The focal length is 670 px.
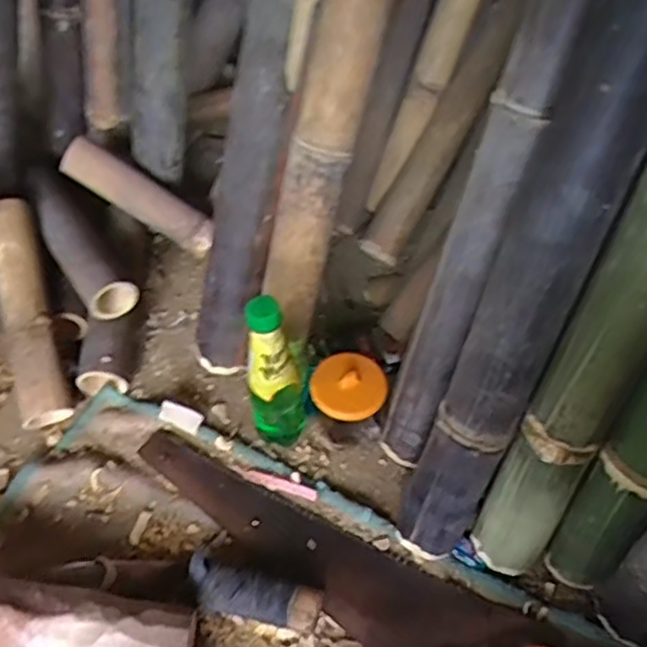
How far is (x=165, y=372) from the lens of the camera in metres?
0.809

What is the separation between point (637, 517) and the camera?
57.6cm

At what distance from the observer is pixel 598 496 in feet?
1.952

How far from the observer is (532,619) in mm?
644

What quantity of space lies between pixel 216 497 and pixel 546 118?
1.576ft

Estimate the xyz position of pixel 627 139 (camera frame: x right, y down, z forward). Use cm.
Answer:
(20.4, -12.4, 45.1)

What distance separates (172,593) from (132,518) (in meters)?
0.093

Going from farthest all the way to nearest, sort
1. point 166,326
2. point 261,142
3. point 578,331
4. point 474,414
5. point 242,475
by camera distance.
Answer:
point 166,326 → point 242,475 → point 261,142 → point 474,414 → point 578,331

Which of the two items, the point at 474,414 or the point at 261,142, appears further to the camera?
the point at 261,142

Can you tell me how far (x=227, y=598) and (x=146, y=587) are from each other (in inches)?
3.14

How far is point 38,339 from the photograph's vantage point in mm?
737

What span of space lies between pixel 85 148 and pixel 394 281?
42.6 cm

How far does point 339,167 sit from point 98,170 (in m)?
0.361

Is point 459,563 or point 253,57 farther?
point 459,563

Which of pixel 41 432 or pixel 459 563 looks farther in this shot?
pixel 41 432

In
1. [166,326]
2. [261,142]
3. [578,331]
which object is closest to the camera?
[578,331]

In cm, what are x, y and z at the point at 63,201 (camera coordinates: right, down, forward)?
(-32.2, -15.1, 82.8)

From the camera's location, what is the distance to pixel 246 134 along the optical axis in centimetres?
64.4

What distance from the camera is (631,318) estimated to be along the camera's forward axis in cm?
49.6

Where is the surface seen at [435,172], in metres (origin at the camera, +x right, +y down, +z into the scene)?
(0.145, -0.195, 0.864)

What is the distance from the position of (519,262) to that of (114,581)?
47.0cm

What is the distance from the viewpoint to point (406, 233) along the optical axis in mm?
885

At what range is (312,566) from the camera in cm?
65.8
